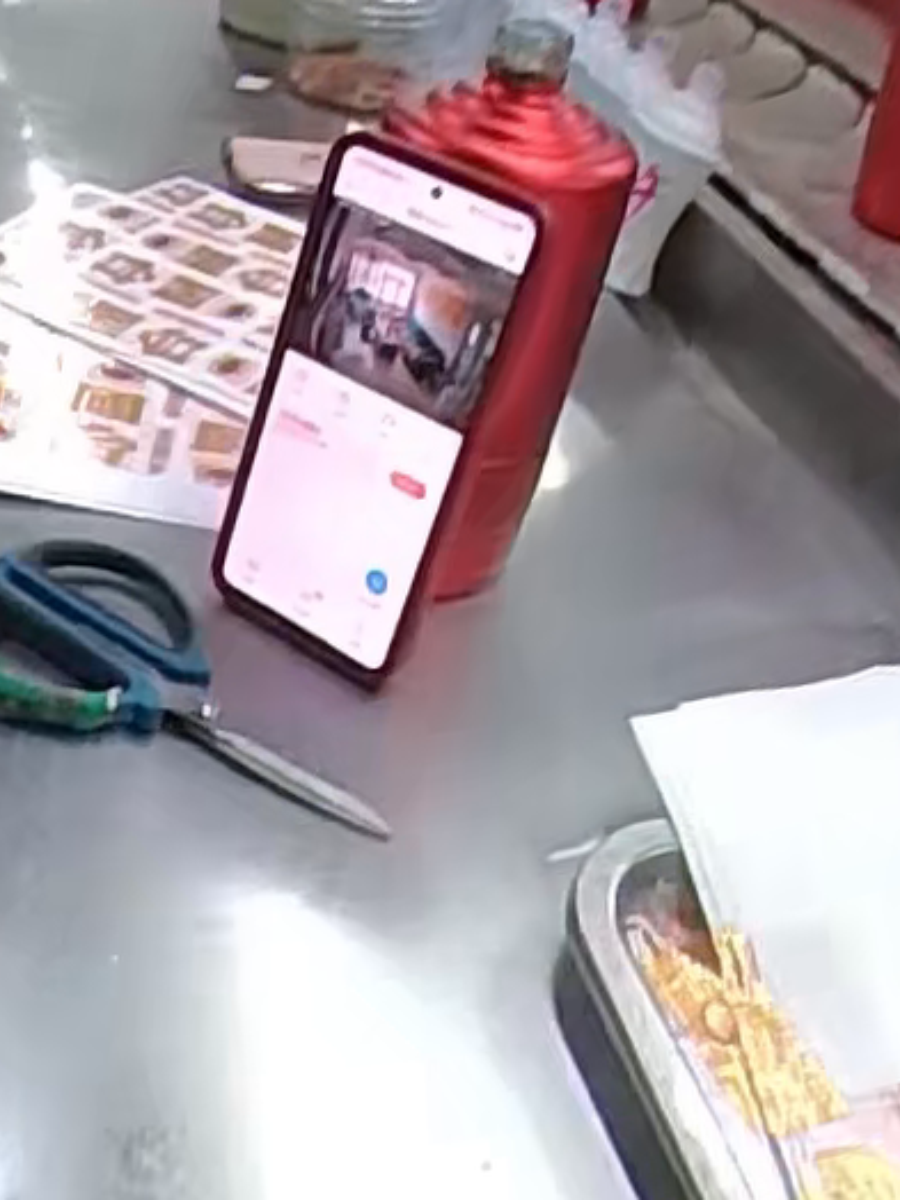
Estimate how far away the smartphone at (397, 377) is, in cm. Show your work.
Opposite edges: (451, 167), (292, 641)
Physical size across the line of sight ≈ 16.5 cm
Apparent size = sqrt((451 - 292)^2 + (641 - 167)^2) = 500 px
Focal length ≈ 1510 px
Distance = focal length * physical size / apparent size = 1510 * 16.5 / 500 = 49.8 cm
